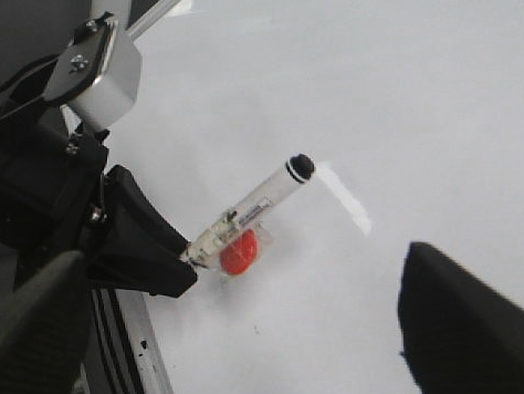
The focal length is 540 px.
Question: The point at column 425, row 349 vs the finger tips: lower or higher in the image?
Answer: lower

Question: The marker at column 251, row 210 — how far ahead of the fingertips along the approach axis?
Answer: 6.3 in

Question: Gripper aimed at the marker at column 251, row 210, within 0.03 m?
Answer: no

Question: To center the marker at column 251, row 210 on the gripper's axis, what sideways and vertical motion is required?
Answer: right 0.1 in, down 2.7 in

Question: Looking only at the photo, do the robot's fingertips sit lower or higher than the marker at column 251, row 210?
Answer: lower

